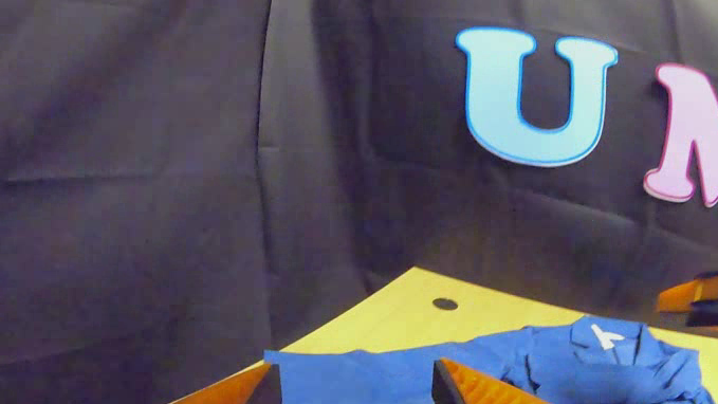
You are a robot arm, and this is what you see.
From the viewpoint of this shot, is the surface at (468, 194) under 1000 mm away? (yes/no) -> yes
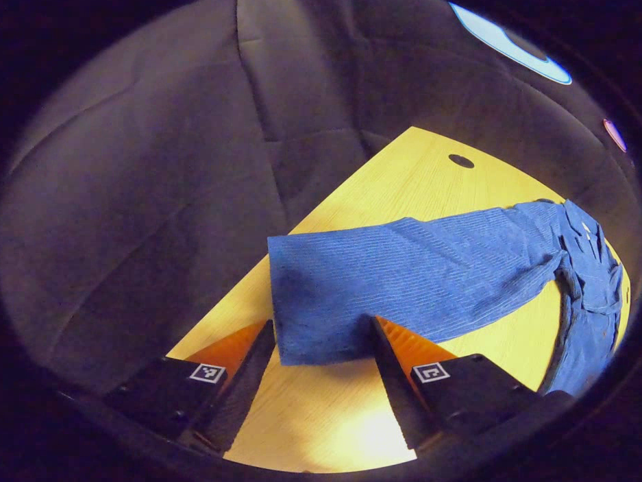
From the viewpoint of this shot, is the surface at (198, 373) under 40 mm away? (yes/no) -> no
